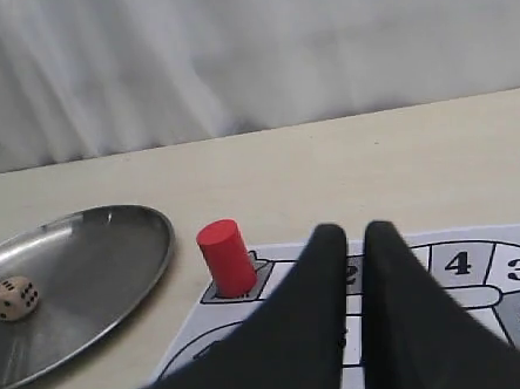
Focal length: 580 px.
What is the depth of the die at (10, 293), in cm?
52.2
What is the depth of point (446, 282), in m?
0.428
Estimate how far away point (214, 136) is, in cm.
81.8
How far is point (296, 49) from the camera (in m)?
0.738
